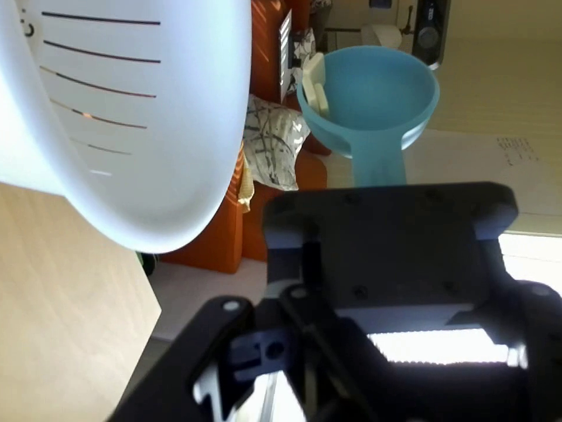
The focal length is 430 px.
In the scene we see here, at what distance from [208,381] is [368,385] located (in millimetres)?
34

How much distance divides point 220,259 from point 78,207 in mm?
1177

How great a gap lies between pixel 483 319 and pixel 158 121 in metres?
0.27

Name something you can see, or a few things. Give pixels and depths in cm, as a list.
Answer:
- white colander (189, 134): 32.4 cm
- blue spoon (379, 88): 21.9 cm

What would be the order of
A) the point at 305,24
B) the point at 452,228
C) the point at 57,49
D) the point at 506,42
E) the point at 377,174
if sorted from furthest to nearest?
the point at 506,42 → the point at 305,24 → the point at 57,49 → the point at 377,174 → the point at 452,228

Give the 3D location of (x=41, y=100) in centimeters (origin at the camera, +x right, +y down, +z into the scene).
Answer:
(-7.3, -3.4, 13.9)

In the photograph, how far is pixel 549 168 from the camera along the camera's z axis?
1.73 metres

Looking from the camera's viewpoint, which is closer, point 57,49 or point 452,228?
point 452,228

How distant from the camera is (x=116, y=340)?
47.1 cm

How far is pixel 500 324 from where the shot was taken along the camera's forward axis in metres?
0.13

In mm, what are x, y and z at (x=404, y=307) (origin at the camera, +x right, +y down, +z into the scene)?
(38, 30, 130)

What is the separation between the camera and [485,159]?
1793mm

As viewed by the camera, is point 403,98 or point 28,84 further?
point 403,98

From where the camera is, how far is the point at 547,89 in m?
2.12

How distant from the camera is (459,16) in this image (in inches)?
96.56

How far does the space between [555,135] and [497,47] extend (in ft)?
2.70

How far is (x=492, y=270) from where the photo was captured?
13.3cm

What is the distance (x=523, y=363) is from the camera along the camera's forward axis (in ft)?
0.28
